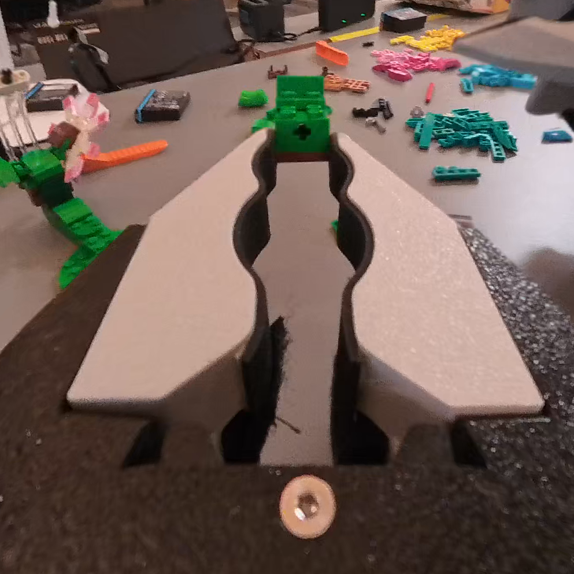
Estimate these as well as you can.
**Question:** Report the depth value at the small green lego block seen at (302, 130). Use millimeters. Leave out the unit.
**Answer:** 130

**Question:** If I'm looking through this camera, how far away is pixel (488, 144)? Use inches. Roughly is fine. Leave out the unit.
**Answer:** 13

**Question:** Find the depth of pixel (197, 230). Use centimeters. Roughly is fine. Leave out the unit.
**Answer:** 9

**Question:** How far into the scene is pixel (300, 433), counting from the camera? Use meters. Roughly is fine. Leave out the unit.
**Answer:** 0.19

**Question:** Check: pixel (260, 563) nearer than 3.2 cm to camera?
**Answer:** no

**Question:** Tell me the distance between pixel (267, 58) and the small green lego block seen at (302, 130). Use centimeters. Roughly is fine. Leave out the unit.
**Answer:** 48

